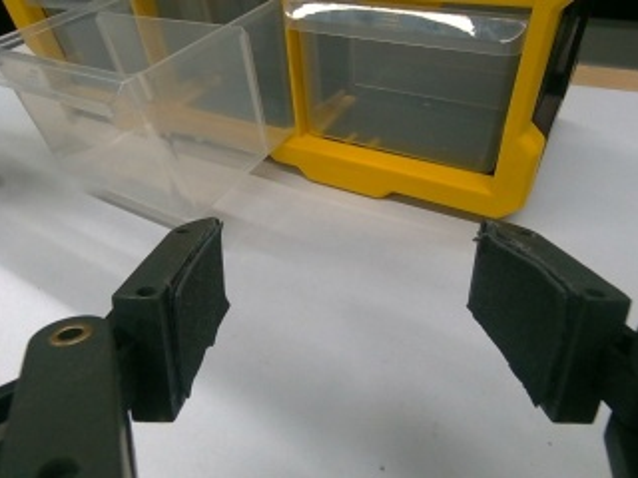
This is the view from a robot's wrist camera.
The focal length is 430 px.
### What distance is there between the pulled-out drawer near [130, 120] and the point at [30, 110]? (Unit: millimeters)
Roughly 93 millimeters in a straight line.

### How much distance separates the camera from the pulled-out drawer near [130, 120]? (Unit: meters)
Close to 0.185 meters.

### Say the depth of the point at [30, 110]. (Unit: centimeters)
Around 23.4 centimeters.

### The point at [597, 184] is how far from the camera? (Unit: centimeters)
Roughly 25.6 centimeters from the viewpoint.

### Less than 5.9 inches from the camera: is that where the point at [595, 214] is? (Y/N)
N

